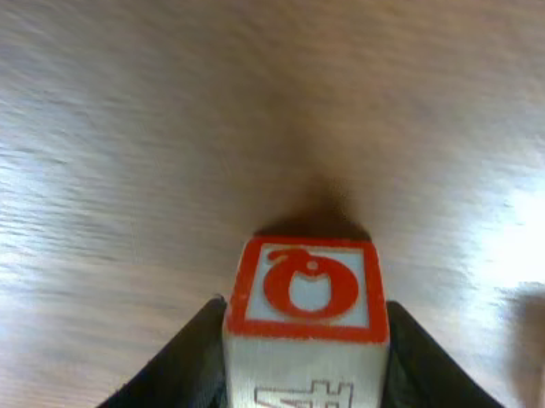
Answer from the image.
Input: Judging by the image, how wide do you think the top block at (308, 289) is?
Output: 3 cm
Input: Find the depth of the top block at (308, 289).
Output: 9 cm
